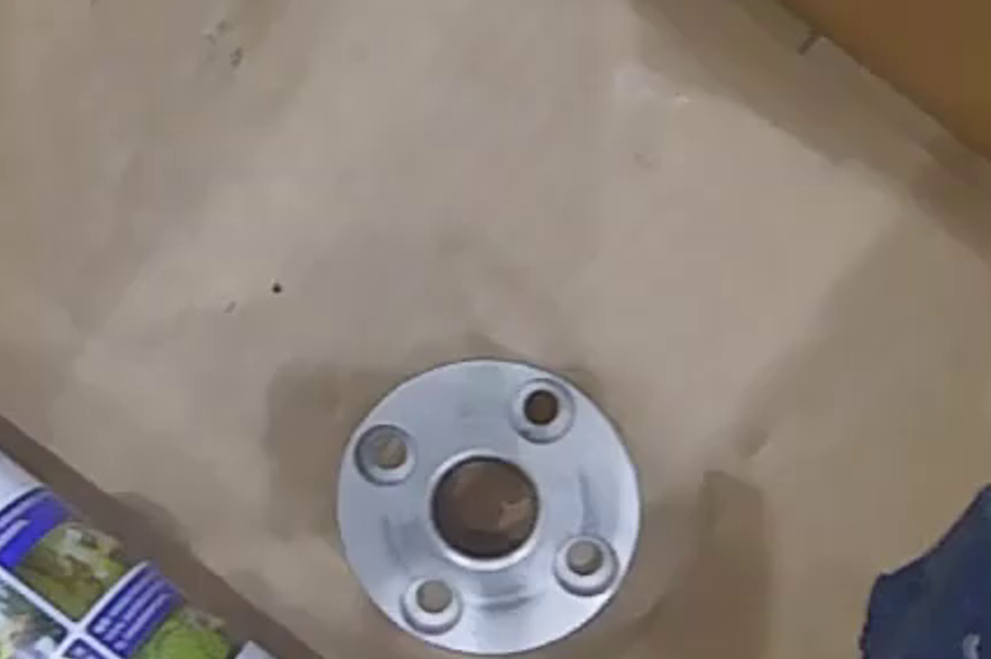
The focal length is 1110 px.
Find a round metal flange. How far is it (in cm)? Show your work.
Location: (486, 490)
Opposite edges: (340, 507), (639, 507)
Size in pixels = 639 − 340 = 299 px
True size ≈ 5.5 cm
Distance = focal length × true size / size in pixels = 1110 × 5.5 / 299 = 20.4 cm
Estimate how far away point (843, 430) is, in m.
0.21
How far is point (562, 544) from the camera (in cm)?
20.5
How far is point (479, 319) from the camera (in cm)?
22.1
